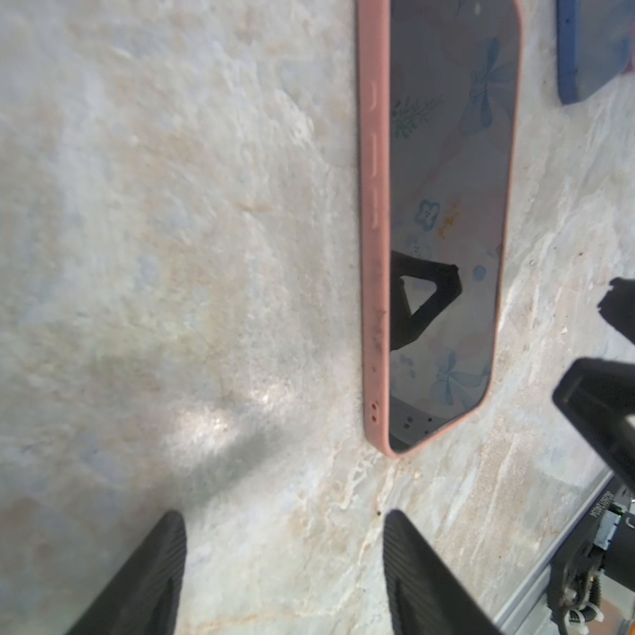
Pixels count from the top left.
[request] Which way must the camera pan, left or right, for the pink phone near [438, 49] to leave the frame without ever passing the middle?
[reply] Left
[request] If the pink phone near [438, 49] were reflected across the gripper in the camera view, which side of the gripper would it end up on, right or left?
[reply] Left
